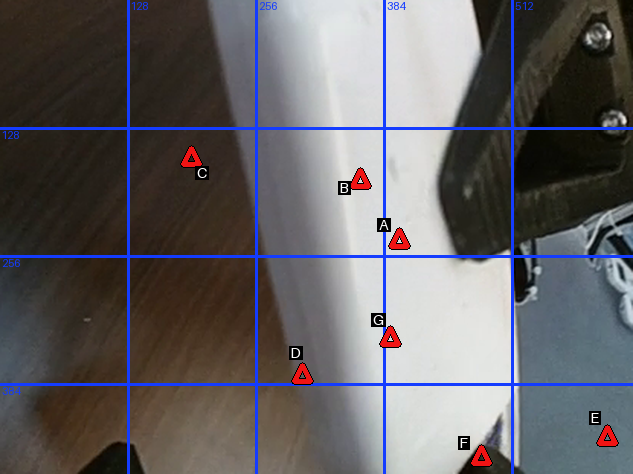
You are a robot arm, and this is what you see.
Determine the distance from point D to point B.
2.8cm.

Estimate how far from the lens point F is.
9.0cm.

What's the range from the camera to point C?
32.7cm.

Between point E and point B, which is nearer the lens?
Point B.

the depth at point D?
7.0cm.

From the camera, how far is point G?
6.8cm.

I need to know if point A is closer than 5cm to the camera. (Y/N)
N.

